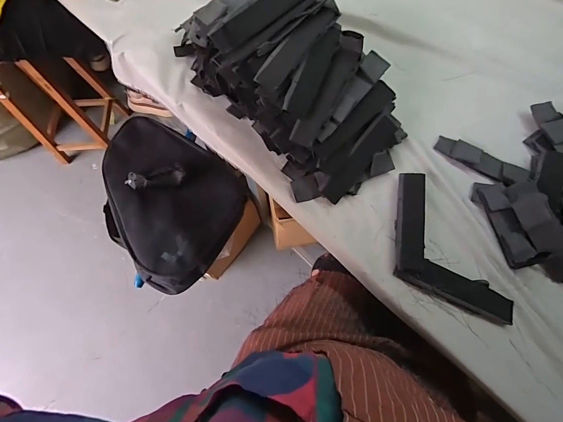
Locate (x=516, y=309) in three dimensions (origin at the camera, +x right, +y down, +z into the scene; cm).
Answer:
(39.8, 16.6, 51.1)

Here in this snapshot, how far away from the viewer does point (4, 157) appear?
4.793 feet

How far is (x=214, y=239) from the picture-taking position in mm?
931

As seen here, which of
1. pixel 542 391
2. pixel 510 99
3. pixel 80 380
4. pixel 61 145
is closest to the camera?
pixel 542 391

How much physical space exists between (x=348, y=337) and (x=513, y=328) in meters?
0.27

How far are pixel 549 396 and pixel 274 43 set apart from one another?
712 millimetres

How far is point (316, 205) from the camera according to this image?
584mm

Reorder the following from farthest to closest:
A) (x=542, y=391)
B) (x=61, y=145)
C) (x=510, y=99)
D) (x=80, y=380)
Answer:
(x=61, y=145) → (x=80, y=380) → (x=510, y=99) → (x=542, y=391)

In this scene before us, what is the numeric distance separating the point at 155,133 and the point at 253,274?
2.146 feet

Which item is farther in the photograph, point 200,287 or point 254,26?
point 200,287

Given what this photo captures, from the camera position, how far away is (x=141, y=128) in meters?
0.96

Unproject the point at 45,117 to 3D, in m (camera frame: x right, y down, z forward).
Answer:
(-0.973, -0.386, 1.313)

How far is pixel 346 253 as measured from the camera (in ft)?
1.85

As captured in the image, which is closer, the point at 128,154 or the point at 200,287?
the point at 128,154

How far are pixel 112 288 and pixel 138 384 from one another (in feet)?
1.23

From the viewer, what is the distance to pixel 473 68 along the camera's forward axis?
0.66 m

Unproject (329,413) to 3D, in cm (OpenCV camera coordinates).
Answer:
(3.6, 14.7, 22.4)

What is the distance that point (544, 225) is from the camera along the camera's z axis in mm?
512

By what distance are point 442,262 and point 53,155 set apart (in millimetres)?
1612

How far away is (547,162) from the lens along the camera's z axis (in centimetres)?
56.9

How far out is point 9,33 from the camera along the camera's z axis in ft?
2.82

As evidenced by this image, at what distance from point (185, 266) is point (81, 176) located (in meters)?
0.92

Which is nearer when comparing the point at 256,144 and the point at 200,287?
the point at 256,144
